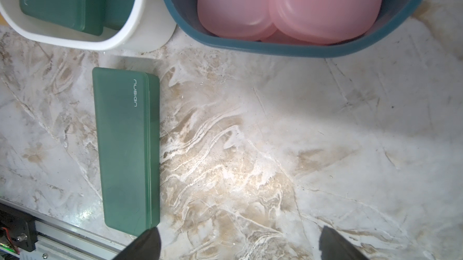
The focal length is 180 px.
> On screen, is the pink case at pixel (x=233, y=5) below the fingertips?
no
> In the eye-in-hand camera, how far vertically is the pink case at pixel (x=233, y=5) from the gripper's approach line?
11.3 cm up
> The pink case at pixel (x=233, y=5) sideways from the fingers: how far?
0.7 cm left
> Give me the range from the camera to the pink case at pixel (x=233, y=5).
13.5 cm
